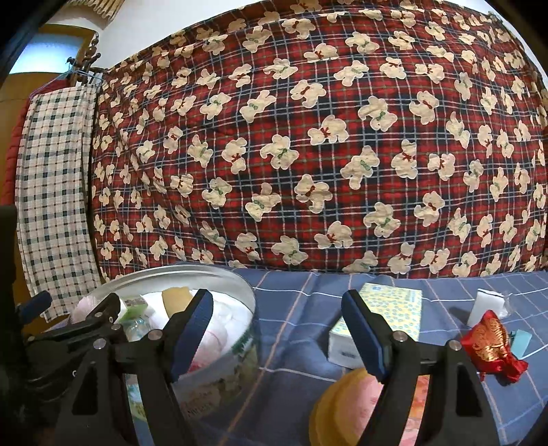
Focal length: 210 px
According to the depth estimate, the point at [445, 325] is 22.0 cm from the camera.
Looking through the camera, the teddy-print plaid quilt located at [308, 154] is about 37.1 cm away.
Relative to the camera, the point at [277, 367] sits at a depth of 20.2 cm.
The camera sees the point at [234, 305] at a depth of 30.9 cm.
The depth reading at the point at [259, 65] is 36.9 cm.
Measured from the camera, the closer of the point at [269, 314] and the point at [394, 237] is the point at [269, 314].
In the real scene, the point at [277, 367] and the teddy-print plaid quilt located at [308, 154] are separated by 34.8 cm, point to point.
